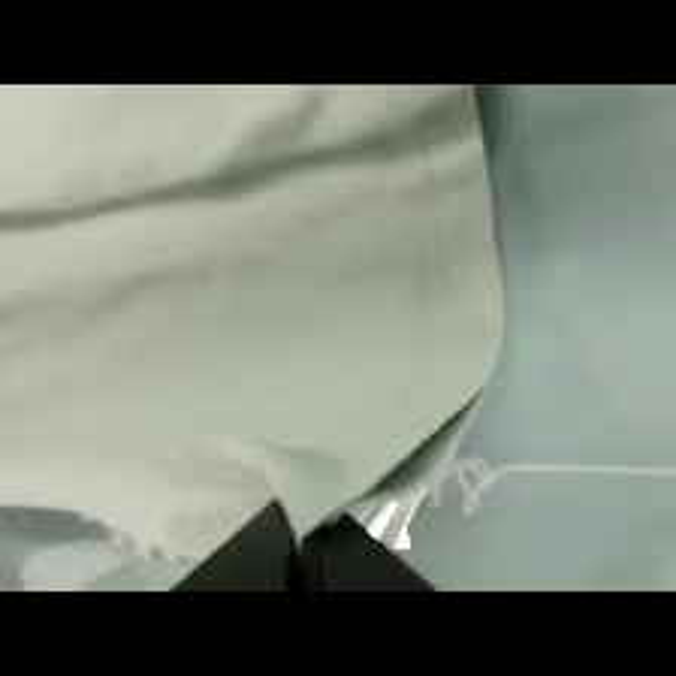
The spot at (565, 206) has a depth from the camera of 18.2 cm.
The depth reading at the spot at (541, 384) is 20.8 cm.
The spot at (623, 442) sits 20.2 cm from the camera.
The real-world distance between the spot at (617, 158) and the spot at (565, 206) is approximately 1.7 cm.
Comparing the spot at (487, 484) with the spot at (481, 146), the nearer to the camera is the spot at (481, 146).
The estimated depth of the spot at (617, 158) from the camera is 17.1 cm.
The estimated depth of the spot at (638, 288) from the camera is 18.1 cm.
